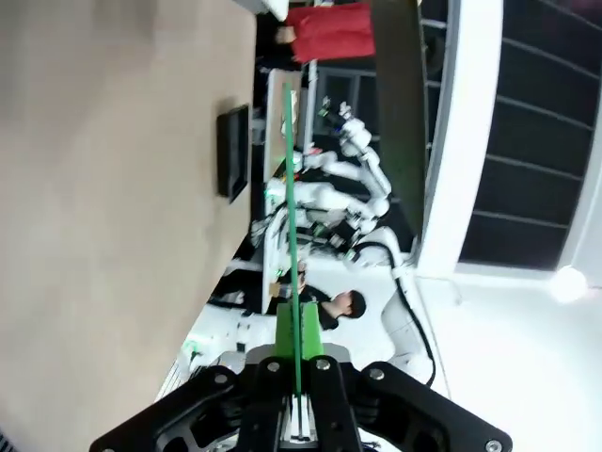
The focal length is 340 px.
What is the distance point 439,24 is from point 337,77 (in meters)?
1.585

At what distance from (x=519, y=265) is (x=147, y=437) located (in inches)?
245.59

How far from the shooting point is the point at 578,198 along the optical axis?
4338 millimetres

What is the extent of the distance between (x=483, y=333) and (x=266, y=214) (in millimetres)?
3475

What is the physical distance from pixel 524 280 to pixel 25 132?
6.192 metres

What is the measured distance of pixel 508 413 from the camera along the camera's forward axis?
2.741 metres

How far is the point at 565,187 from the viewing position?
4299mm

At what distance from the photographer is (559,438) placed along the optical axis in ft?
7.605

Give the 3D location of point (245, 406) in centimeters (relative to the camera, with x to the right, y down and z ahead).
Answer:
(-1.8, 5.6, 9.8)

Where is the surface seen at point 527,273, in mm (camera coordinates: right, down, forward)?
(3889, 727, 4927)

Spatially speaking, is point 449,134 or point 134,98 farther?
point 449,134

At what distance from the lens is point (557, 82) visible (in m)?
3.610

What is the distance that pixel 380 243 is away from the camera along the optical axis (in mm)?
978

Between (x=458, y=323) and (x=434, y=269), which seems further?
(x=434, y=269)

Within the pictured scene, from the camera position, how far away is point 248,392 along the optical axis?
3.87 inches

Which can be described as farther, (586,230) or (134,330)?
(586,230)

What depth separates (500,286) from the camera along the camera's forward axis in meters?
4.710
